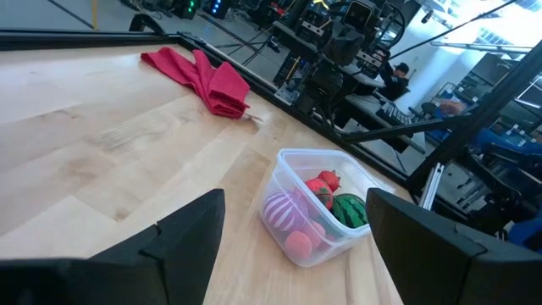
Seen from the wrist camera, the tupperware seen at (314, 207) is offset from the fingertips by 30 millimeters right.
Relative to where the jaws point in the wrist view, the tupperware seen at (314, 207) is 86 millimeters down.
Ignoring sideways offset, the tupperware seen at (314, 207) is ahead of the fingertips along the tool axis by 139 millimeters.
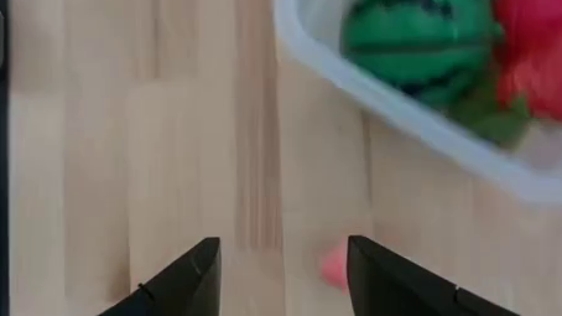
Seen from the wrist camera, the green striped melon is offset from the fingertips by 52 millimeters right.
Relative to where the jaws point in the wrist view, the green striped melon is 58 millimeters up.
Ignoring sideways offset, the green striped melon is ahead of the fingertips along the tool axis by 56 millimeters.
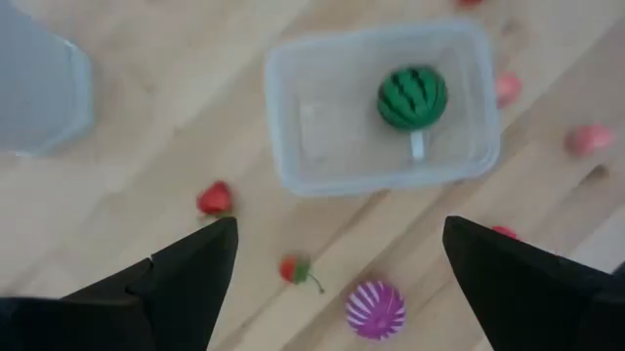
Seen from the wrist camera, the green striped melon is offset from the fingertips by 73 millimeters right.
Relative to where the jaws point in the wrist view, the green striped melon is 29 millimeters up.
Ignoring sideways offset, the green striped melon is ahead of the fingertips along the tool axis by 181 millimeters.
